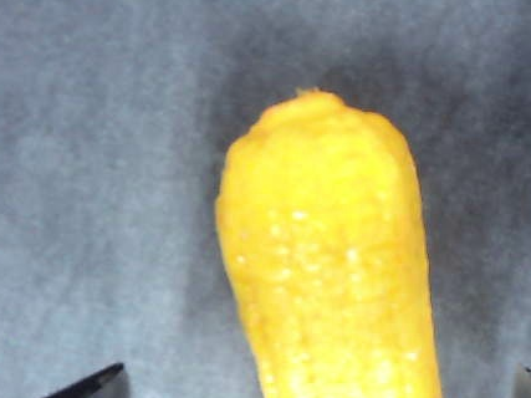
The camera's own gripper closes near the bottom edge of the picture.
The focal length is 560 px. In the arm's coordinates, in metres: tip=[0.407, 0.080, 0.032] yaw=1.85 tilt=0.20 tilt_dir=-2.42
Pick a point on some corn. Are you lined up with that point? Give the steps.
Corn: pixel (341, 348)
Where the gripper would land: (331, 380)
Error right in the picture: about 0.003 m
Error up in the picture: about 0.016 m
Picture right, in the arm's axes = (cos(yaw), sin(yaw)) = (cos(1.85), sin(1.85)) = (-0.276, 0.961)
Picture up, in the arm's axes = (-sin(yaw), cos(yaw)) = (-0.961, -0.276)
Move = error right * picture right + error up * picture up = 0.003 * (-0.276, 0.961) + 0.016 * (-0.961, -0.276) = (-0.016, -0.002) m
New position = tip + move = (0.407, 0.080) + (-0.016, -0.002) = (0.391, 0.078) m
Distance to move = sqrt((-0.016)^2 + (-0.002)^2) = 0.016 m
Lined up (within 0.02 m)? 0.016 < 0.02, so yes
